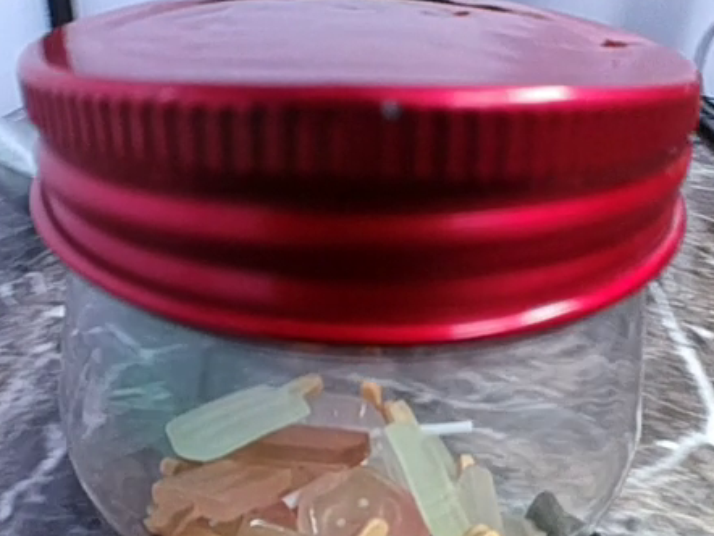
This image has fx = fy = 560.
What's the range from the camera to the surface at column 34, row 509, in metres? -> The surface at column 34, row 509 sits about 0.138 metres away.
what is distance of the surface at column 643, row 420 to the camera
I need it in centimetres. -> Somewhere near 16.6 centimetres.
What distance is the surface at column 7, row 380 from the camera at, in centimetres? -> That's 18.4 centimetres.
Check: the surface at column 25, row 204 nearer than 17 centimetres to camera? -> nope
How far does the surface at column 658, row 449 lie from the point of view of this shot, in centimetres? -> Estimated at 15.6 centimetres.
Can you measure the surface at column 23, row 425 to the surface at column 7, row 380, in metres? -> roughly 0.029 metres
